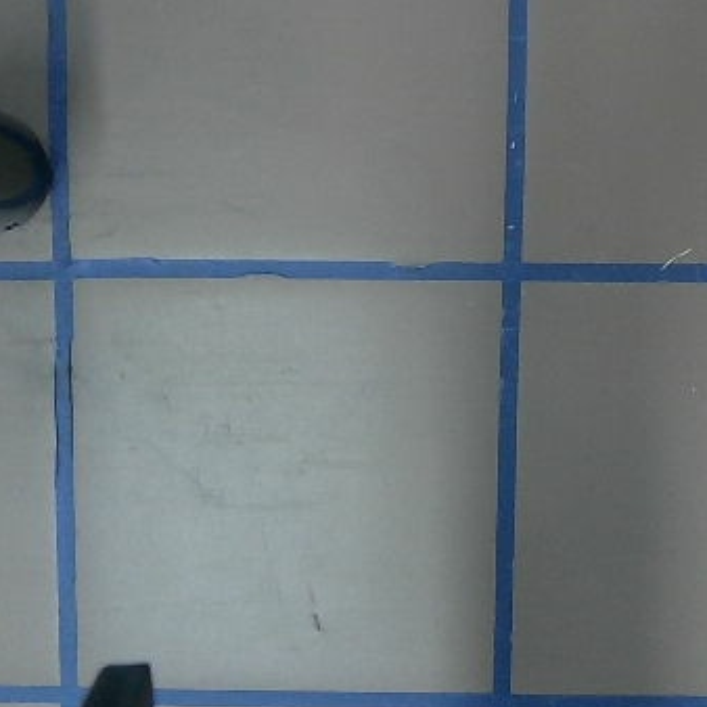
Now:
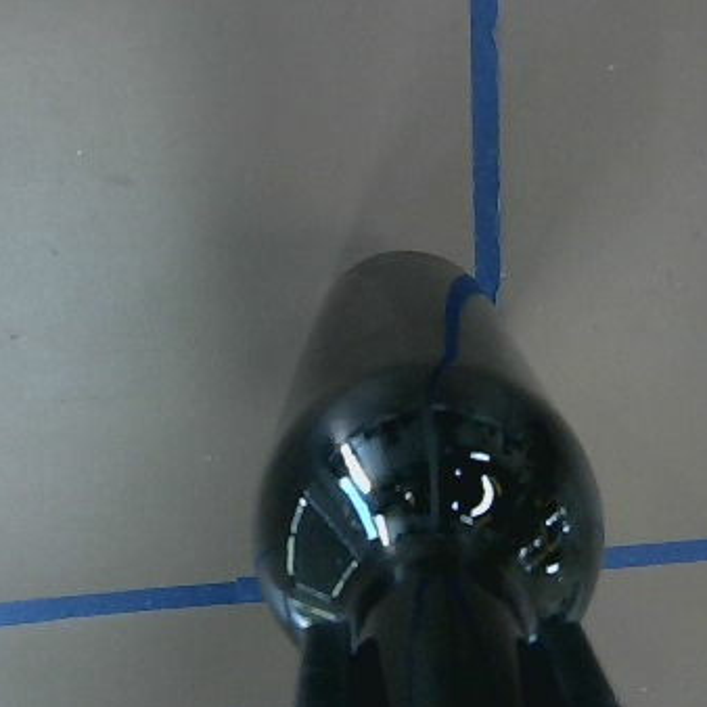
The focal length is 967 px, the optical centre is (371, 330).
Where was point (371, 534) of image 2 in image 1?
out of view
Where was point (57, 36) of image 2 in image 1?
[692, 316]
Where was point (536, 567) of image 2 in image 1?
out of view
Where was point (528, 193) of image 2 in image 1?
out of view
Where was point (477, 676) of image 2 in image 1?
out of view
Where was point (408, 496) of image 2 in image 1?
out of view
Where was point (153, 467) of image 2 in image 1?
[705, 605]
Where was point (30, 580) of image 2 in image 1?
[606, 680]
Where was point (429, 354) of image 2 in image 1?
out of view
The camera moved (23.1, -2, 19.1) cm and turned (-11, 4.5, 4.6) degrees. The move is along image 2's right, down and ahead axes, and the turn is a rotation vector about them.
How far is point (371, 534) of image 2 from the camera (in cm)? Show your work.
Same point in image 1: out of view, so can't triangulate
Estimated depth ≈ 17.1 cm
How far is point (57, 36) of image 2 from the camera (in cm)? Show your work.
Same point in image 1: (692, 316)
Lens distortion: small
With the camera's turn undone = (692, 316) rotated by (11, -4.5, -4.6) degrees = (606, 107)
Parallax in x = 606 − 57 = 549 px
Pixels from centre = 606 − 371 = 235 px
Depth = (focal length × move right − pixels from centre × move ahead) / parallax = (967 × 23.1 − 235 × 19.1) / 549 = (22337.7 − 4488.5) / 549 = 17849.2 / 549 = 32.5 cm
